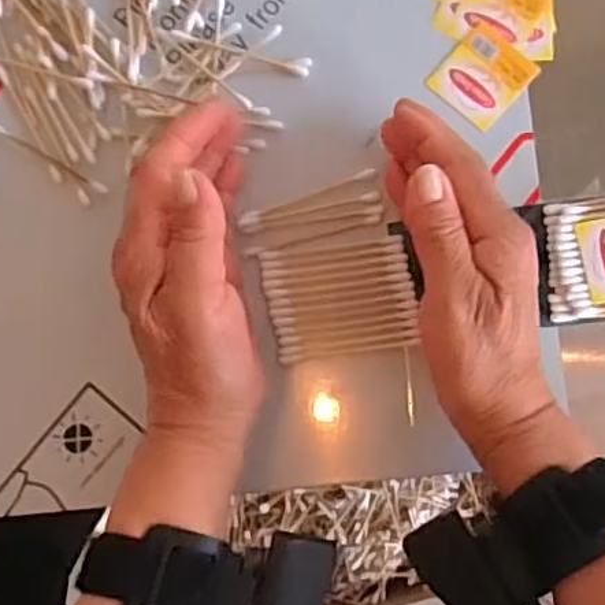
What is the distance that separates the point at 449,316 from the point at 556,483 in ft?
0.241

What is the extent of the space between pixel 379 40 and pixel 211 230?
148 millimetres

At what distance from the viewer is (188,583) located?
0.300m

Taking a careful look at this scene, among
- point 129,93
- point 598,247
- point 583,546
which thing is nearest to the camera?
point 583,546

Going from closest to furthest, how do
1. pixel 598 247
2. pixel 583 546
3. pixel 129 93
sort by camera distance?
pixel 583 546
pixel 598 247
pixel 129 93

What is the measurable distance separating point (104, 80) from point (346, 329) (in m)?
0.175

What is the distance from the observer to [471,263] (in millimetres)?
300

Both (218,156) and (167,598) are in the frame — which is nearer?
(167,598)

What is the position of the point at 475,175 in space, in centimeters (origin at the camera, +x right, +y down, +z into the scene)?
(7.2, -5.3, 31.5)

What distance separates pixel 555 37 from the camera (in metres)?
0.373

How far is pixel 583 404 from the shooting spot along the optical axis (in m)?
0.361

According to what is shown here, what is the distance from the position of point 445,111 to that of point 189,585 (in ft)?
0.796

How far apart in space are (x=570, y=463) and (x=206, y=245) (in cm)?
16.4

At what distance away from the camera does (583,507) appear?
281 millimetres

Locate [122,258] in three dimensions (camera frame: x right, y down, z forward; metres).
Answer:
(-0.072, -0.018, 0.319)

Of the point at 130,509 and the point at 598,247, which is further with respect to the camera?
the point at 598,247

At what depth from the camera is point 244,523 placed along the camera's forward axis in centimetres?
79.9

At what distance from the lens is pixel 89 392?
1.293 feet

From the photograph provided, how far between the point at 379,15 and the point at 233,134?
98 millimetres

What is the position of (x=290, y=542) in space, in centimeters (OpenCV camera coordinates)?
(-0.4, 9.9, 32.9)

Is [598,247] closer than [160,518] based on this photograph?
No

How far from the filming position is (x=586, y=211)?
14.20 inches

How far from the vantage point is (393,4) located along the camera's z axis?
1.268 ft
